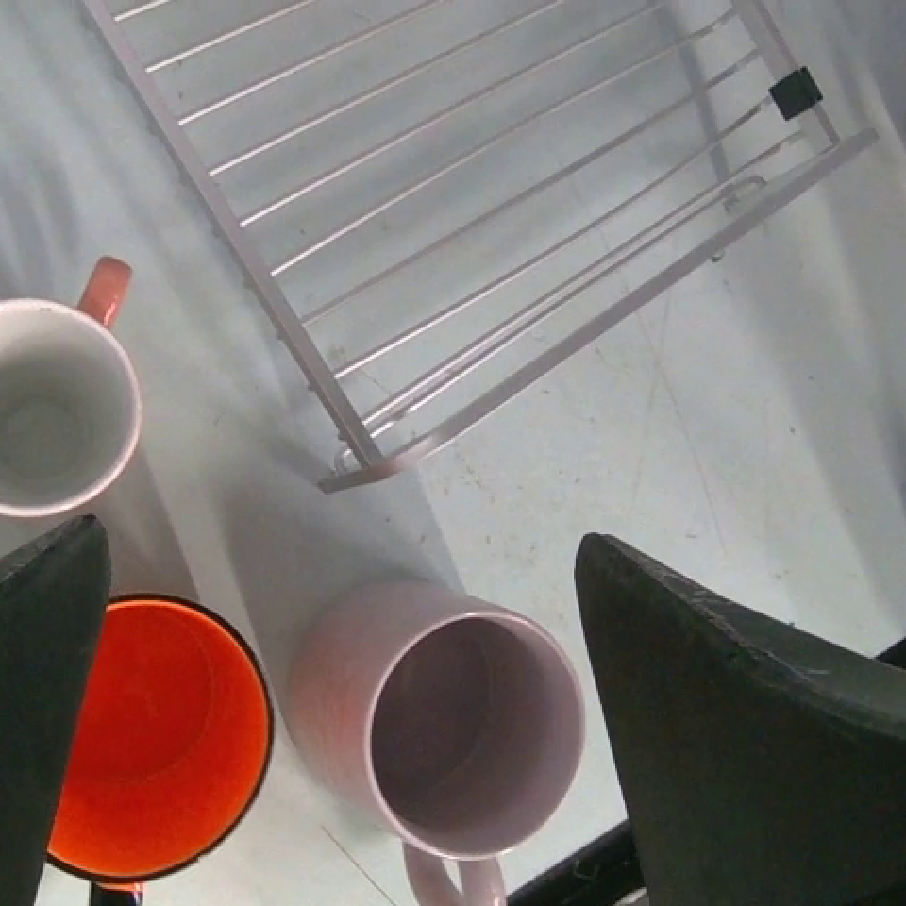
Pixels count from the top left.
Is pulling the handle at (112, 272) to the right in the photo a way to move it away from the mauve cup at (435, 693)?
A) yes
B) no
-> B
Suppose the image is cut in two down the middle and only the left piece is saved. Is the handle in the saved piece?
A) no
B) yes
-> B
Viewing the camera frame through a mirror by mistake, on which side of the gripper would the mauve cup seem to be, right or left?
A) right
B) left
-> B
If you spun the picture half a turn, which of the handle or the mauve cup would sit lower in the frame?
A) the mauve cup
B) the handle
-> B
